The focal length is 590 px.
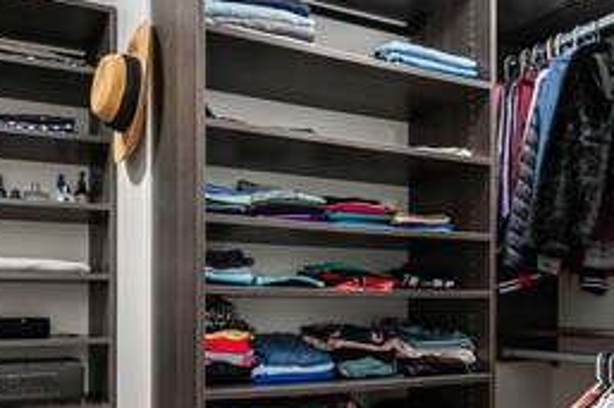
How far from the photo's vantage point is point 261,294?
66.1 inches

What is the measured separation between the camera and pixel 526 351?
2393 millimetres

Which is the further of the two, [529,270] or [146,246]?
[529,270]

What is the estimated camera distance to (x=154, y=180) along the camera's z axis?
180 centimetres

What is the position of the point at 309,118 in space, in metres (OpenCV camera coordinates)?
(-0.01, -0.31, 2.39)

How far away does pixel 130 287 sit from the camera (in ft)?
6.39

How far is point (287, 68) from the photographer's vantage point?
1.97 m

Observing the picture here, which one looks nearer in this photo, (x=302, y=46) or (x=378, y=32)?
(x=302, y=46)

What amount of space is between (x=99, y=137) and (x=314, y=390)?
3.99ft

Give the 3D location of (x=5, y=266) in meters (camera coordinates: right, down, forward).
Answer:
(-1.06, 0.22, 1.92)

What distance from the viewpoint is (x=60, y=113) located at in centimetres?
243

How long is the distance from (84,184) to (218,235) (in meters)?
0.72

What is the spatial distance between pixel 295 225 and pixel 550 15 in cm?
148

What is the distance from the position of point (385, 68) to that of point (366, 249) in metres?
0.72

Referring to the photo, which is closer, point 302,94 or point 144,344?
point 144,344

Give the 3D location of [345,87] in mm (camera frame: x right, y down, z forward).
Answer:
(108, -377, 2155)

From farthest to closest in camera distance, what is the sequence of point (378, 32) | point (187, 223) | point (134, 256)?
1. point (378, 32)
2. point (134, 256)
3. point (187, 223)

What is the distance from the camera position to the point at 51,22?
229 cm

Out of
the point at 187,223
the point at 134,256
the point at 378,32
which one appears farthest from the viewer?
the point at 378,32

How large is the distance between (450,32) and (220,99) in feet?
2.79

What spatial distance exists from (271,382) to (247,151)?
751mm

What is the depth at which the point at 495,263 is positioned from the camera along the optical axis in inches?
83.0

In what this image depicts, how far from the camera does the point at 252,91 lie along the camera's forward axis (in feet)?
7.22
